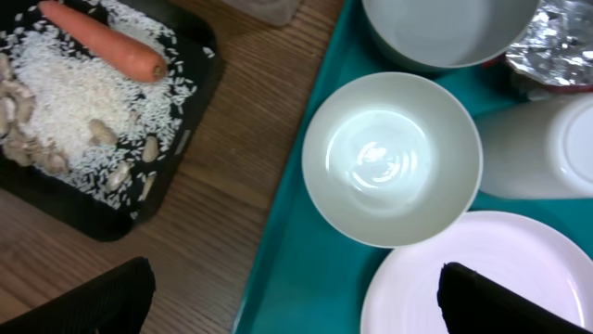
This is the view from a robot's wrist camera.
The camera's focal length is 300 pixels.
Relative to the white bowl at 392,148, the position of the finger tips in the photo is lower.
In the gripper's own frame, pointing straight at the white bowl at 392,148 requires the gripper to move down.
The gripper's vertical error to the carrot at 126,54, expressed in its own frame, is 5 cm up.
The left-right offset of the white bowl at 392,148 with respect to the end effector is 8 cm right.
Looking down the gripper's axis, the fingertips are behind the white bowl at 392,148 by 15 cm.
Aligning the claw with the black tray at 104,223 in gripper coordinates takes 16 cm left and 8 cm down.
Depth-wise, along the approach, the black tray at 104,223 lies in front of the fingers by 13 cm.
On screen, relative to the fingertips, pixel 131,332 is lower.
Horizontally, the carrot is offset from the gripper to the left.
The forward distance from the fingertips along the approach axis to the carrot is 18 cm.
